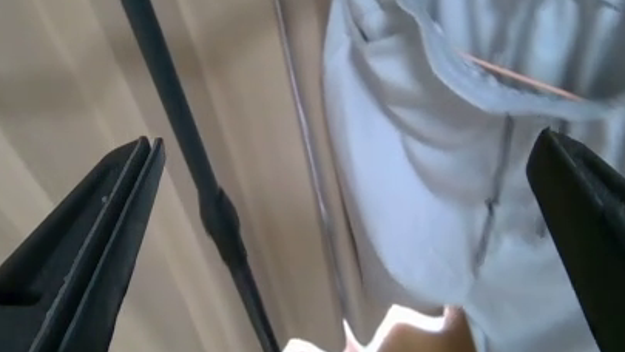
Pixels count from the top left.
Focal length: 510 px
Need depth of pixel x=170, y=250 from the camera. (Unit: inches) About 37.2 in.
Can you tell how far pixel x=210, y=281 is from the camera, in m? It's 1.013 m away.
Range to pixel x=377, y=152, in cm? Pixel x=377, y=152 sits about 63.5 cm away.
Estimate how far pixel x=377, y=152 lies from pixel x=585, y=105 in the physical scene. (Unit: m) Around 0.272 m, point to point.
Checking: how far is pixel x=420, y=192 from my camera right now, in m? Maybe 0.621 m.
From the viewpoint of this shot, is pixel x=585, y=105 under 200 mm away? nope
